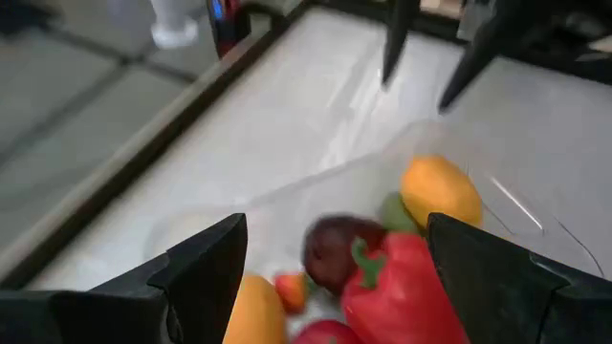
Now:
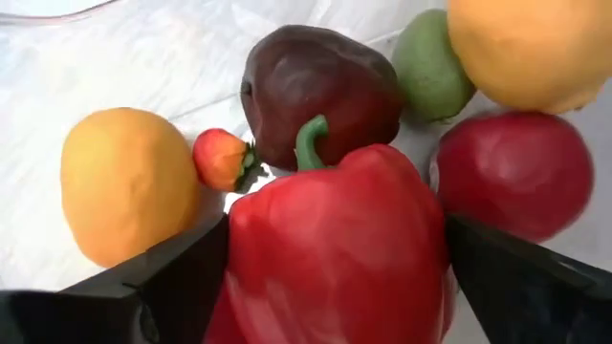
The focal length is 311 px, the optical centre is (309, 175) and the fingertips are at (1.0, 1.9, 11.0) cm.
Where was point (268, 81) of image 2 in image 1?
[323, 241]
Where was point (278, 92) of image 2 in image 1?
[331, 242]
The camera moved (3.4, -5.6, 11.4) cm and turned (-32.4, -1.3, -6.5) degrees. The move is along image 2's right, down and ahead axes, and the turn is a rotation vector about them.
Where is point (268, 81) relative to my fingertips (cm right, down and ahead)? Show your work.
Same point in image 1: (323, 241)
Lens distortion: small
With the camera's turn undone = (323, 241) rotated by (32.4, 1.3, 6.5) degrees = (334, 61)
Shift in x = 334 - 268 = 66 px
Pixels from centre = 334 - 309 = 25 px
Depth = (focal length × move right - pixels from centre × move ahead) / shift = (311 × 3.4 - 25 × 11.4) / 66 = (1057.4 - 285) / 66 = 772.4 / 66 = 11.7 cm
Right of the camera = (x - centre x) × depth / focal length = (268 - 309) × 11.7 / 311 = -1.5 cm
Down from the camera = (y - centre y) × depth / focal length = (81 - 175) × 11.7 / 311 = -3.5 cm
Offset = (right, down, depth) - fingertips = (-1.5, -3.5, 11.7) - (1.0, 1.9, 11.0) = (-2.5, -5.4, 0.7) cm
Would the fingertips close on that exact spot? no
